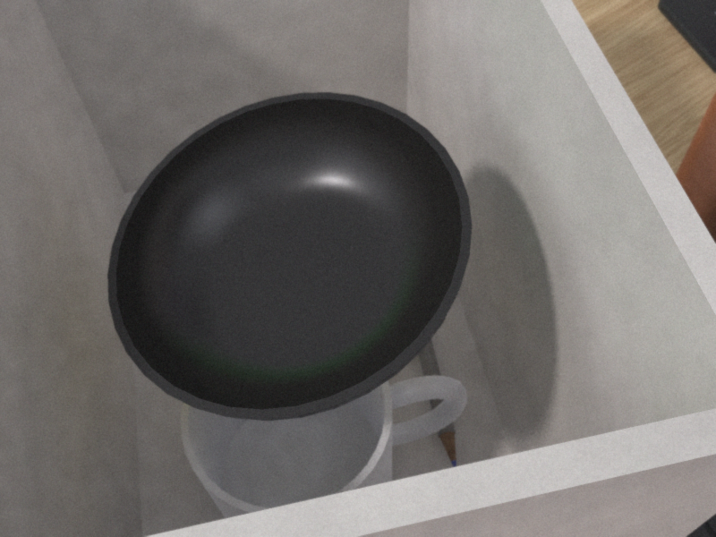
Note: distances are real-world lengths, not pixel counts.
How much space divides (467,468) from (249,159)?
0.540 feet

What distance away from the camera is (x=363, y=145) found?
269 mm

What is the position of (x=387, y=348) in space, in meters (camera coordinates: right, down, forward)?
(0.009, 0.025, 0.235)

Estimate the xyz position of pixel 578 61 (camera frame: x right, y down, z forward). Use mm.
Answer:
(62, -58, 211)

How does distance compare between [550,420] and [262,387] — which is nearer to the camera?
[262,387]

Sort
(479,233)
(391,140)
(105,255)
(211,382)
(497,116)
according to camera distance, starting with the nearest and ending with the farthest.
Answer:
(211,382)
(391,140)
(497,116)
(479,233)
(105,255)

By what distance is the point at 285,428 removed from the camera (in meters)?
0.379

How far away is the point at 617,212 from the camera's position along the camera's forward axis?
20.3 centimetres

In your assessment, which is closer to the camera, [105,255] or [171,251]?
[171,251]

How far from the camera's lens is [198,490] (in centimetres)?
36.7

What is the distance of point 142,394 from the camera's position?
0.396m

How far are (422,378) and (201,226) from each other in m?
0.115

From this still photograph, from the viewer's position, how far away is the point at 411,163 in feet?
0.848

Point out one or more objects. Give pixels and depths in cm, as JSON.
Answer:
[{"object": "bowl", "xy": [290, 256], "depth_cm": 26.7}]

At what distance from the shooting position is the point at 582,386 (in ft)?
0.839

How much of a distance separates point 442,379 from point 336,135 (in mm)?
117

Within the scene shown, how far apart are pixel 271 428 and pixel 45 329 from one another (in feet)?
0.449

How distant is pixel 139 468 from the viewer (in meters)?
0.374
